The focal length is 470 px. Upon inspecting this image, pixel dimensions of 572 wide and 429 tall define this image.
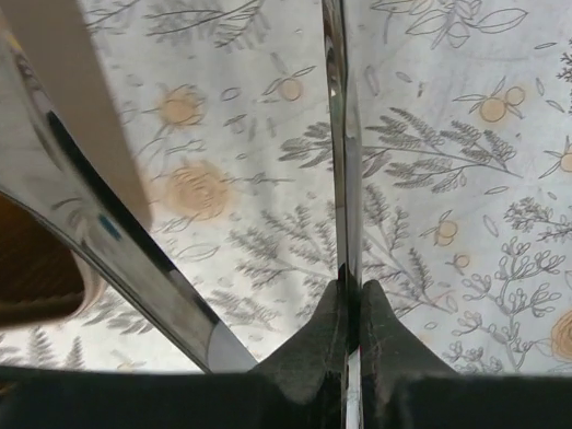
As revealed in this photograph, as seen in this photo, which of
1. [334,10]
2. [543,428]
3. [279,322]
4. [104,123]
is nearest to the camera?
[543,428]

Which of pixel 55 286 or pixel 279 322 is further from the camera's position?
pixel 279 322

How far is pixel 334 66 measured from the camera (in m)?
0.200

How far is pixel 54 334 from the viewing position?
0.266 meters

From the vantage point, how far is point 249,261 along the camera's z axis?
24.0 cm

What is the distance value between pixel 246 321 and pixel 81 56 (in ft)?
0.468

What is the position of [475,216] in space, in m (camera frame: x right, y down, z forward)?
(0.092, 0.001, 0.220)

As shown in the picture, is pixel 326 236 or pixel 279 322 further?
pixel 279 322

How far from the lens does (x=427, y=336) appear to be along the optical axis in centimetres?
25.0

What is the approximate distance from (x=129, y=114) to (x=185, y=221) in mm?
53

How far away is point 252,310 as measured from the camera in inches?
9.88

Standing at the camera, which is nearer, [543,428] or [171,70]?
[543,428]

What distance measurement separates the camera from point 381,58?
0.197 metres

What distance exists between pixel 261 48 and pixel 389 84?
55 mm

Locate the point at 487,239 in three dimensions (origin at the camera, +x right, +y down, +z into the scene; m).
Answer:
(0.101, 0.012, 0.224)

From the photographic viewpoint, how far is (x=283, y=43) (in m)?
0.199

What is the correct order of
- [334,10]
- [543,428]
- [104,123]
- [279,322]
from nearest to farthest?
[543,428] → [334,10] → [104,123] → [279,322]

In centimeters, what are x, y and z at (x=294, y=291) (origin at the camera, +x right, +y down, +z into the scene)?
(0.5, 4.0, 24.5)

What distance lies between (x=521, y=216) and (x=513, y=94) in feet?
0.195

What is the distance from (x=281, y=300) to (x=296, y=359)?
16.4 cm

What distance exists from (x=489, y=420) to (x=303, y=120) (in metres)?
0.189

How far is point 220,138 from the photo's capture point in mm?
217

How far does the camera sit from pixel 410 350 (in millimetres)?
85
